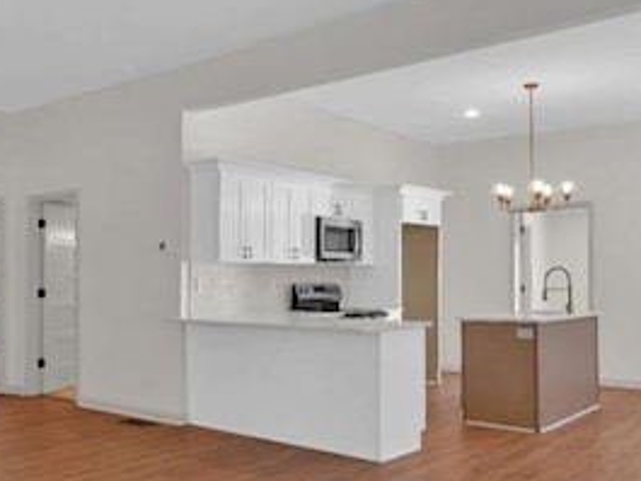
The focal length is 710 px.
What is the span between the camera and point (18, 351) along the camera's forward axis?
284 inches

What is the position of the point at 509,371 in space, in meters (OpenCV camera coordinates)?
(1.50, 1.10, 6.11)

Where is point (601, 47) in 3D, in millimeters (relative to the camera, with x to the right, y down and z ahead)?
(2044, -1422, 5992)

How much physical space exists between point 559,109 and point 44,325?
5.89 m

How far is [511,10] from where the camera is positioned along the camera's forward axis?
4413 mm

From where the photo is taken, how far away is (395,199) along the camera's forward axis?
815cm

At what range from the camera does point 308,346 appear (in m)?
5.11

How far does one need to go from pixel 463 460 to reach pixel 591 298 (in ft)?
14.4

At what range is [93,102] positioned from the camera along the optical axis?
6.66 m

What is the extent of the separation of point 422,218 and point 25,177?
448 cm

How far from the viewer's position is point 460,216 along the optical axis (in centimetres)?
970

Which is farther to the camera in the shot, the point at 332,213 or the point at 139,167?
the point at 332,213

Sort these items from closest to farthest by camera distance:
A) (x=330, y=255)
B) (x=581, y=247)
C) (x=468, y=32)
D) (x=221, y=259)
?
(x=468, y=32)
(x=221, y=259)
(x=330, y=255)
(x=581, y=247)

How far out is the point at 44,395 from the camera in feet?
23.5

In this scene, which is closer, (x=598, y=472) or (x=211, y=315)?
(x=598, y=472)

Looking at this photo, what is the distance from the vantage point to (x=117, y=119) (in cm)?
645

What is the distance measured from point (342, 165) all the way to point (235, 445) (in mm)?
3983

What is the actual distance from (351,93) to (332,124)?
3.18 feet

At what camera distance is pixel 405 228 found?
859cm

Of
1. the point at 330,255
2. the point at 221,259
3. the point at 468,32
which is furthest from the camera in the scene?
the point at 330,255

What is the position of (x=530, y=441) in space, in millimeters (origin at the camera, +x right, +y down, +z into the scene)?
(1551, 1544, 5620)

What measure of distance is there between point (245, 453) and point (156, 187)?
2471mm
